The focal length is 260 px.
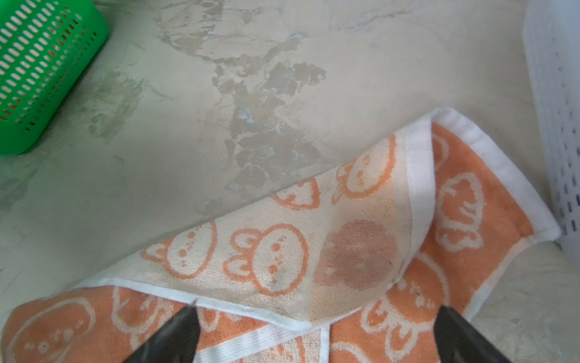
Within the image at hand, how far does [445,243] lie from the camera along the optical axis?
18.1 centimetres

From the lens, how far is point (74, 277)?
266mm

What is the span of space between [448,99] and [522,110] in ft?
0.187

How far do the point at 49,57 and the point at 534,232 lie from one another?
482 millimetres

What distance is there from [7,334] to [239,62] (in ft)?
0.936

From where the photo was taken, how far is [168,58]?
1.089 feet

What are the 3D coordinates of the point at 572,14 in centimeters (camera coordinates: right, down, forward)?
(12.7, -7.0, 10.4)

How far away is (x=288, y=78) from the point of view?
272 millimetres

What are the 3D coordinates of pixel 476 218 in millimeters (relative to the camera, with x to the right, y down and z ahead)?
(135, 25, 178)

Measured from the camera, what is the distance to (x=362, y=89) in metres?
0.244

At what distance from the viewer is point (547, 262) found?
6.37 inches

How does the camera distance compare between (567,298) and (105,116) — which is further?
(105,116)

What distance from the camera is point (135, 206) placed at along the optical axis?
0.895ft

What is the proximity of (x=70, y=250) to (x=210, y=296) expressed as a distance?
0.161m

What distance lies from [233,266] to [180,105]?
18.0 centimetres

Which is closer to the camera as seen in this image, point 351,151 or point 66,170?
point 351,151

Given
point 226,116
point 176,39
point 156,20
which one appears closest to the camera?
point 226,116

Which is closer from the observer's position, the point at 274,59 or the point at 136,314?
the point at 136,314

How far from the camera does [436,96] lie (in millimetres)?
220

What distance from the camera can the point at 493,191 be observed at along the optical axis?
7.01 inches

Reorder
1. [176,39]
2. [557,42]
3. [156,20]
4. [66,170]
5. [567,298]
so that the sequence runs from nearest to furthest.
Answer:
[557,42], [567,298], [66,170], [176,39], [156,20]

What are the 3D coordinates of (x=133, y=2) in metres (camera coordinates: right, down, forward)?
(-0.218, -0.237, 0.391)

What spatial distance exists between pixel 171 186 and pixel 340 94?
0.603 ft
